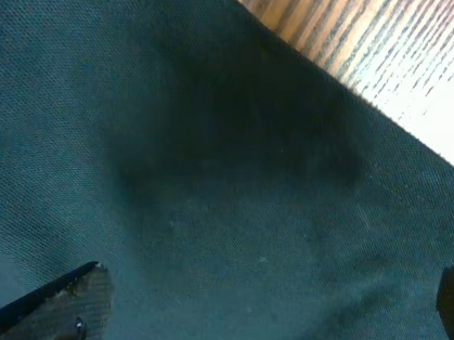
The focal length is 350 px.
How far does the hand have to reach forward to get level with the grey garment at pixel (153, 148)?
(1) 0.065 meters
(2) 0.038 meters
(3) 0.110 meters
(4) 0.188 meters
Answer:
2
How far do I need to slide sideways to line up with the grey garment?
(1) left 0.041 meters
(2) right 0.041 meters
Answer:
1
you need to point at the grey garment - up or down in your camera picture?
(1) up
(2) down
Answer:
1
